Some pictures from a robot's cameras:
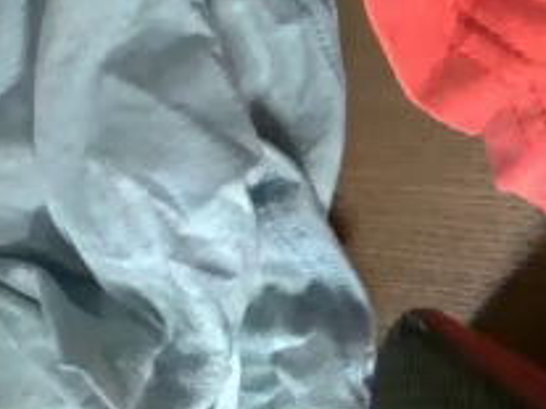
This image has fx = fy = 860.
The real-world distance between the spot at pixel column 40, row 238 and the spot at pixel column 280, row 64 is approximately 0.090 m.
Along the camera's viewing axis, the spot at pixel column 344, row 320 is 0.265 m out.
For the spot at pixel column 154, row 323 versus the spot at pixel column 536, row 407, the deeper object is the spot at pixel column 154, row 323.
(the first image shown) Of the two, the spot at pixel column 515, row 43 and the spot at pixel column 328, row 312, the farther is the spot at pixel column 328, row 312.
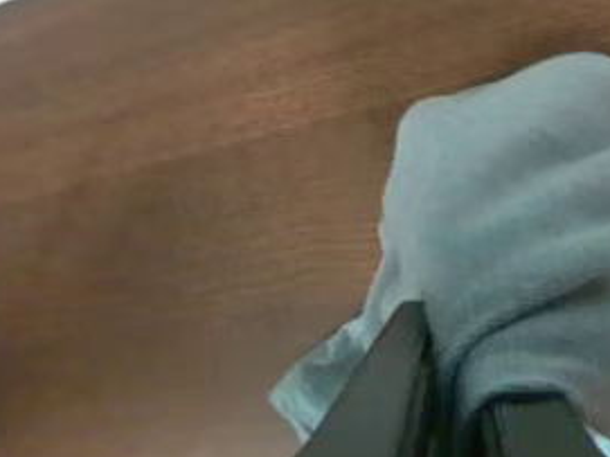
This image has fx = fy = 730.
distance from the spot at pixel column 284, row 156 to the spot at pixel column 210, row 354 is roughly 0.138 m
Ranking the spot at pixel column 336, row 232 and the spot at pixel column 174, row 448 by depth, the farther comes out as the spot at pixel column 174, row 448.
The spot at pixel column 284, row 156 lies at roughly 0.463 m from the camera.
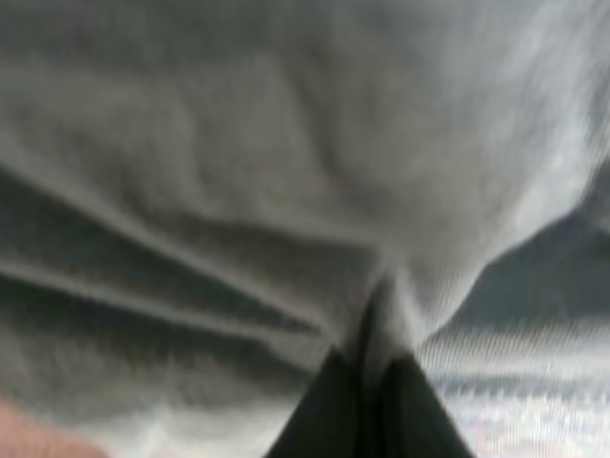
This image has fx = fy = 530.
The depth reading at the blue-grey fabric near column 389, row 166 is 0.090 m.
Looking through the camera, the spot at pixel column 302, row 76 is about 0.085 m away.
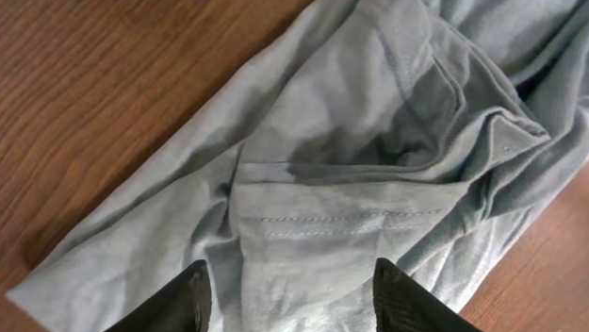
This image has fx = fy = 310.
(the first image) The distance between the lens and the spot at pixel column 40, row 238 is 0.261 m.
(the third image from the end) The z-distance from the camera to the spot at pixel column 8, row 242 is 0.605 m.
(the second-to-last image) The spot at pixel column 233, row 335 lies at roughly 0.108 m from the camera.
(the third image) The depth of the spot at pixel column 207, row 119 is 0.091 m.
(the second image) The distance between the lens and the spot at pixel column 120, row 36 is 0.535 m.
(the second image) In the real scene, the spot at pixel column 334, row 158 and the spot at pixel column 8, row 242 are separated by 0.292 m, point to point.
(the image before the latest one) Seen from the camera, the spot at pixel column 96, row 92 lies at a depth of 0.090 m.
